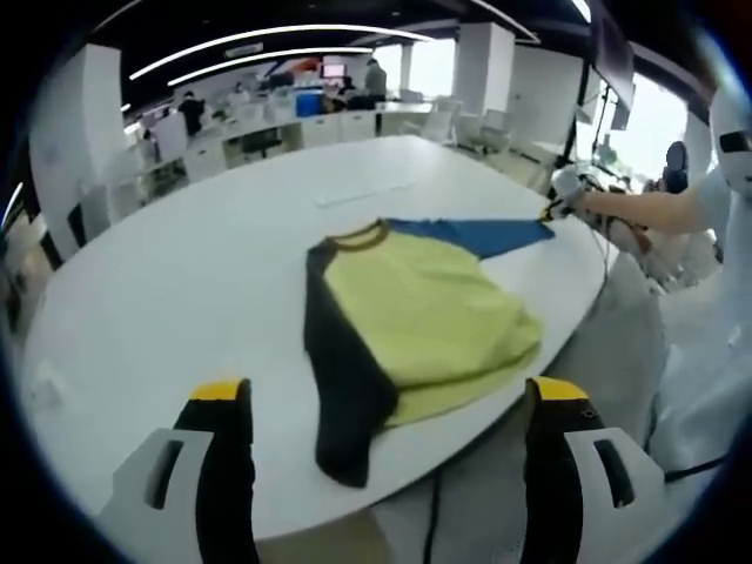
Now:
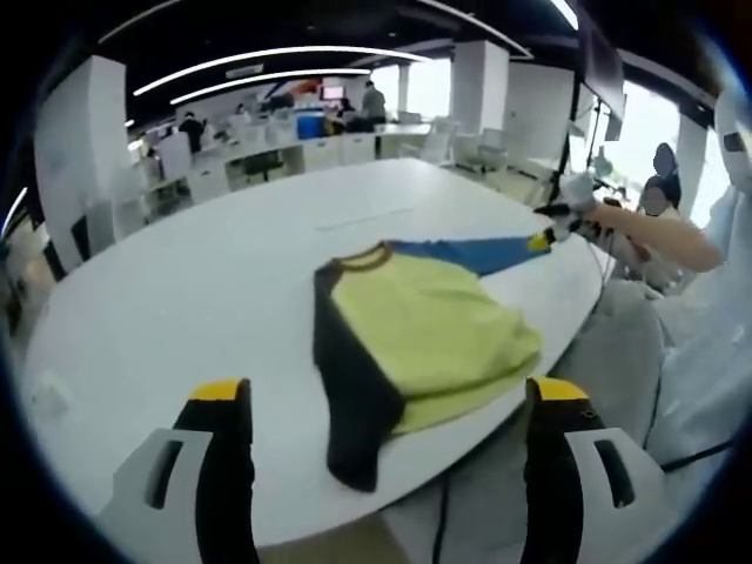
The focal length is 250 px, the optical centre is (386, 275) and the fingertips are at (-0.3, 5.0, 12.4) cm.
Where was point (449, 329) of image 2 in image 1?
[447, 314]
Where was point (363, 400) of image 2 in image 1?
[355, 389]
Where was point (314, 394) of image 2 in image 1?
[304, 381]
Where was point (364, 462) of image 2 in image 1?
[355, 456]
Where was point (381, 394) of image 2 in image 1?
[373, 383]
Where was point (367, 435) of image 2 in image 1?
[358, 427]
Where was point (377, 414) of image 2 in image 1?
[369, 405]
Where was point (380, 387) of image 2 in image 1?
[372, 376]
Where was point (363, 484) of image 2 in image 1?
[353, 479]
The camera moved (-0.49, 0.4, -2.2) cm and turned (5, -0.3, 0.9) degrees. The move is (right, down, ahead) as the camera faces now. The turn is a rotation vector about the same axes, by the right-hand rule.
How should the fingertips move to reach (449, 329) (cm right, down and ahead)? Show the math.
In image 1: (447, 314)
Lens distortion: small
With the camera's turn undone = (447, 314) rotated by (-5, 0.3, -0.9) degrees = (450, 336)
Disparity in y = 336 - 329 = 7 px, too small to triangulate
Estimated depth: about 37.3 cm
Right of the camera: about 9.8 cm
Down from the camera: about 8.4 cm
From the fingertips = (right, down, depth) - fingertips = (9.8, 8.4, 37.3) - (-0.3, 5.0, 12.4) = (10.1, 3.4, 24.9) cm
Is that point where the fingertips would close? no
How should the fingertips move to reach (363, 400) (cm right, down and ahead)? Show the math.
In image 1: (355, 389)
Lens distortion: too large to triangulate
Estimated depth: about 27.0 cm
Right of the camera: about -2.7 cm
Down from the camera: about 14.8 cm
From the fingertips = (right, down, depth) - fingertips = (-2.7, 14.8, 27.0) - (-0.3, 5.0, 12.4) = (-2.4, 9.8, 14.6) cm
Is that point where the fingertips would close? no
